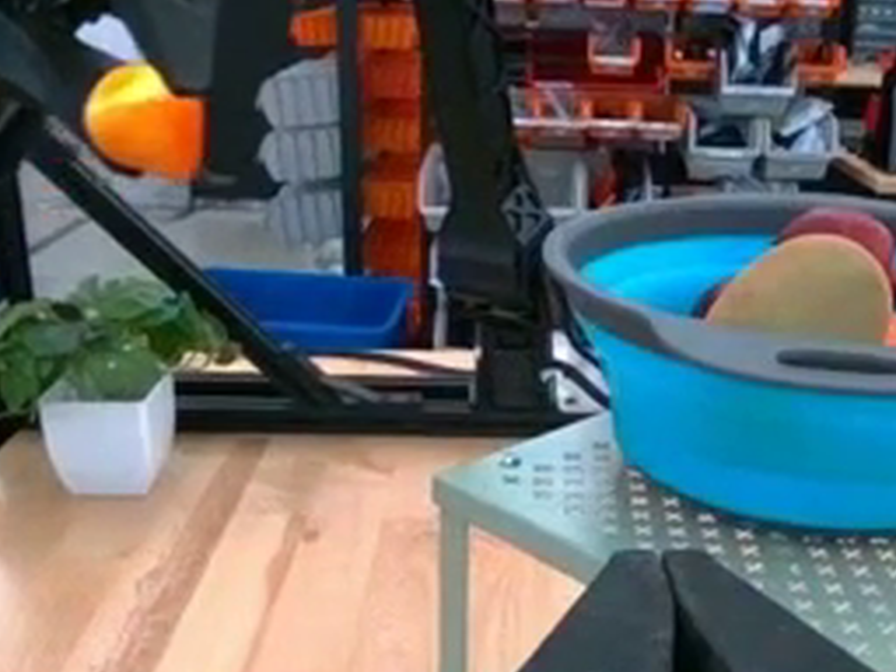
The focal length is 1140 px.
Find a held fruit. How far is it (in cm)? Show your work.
Pixel: (141, 117)
Endpoints: (84, 109), (205, 129)
Apparent size = √((205 - 84)² + (129 - 109)²) = 123 px
Actual size ≈ 3.5 cm
Distance from the camera = focal length × actual size / apparent size = 1140 × 3.5 / 123 = 32.4 cm
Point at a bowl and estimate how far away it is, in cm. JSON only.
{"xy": [855, 397], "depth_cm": 31.8}
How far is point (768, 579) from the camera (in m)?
0.352
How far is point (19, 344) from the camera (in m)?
0.671
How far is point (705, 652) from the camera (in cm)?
8.3
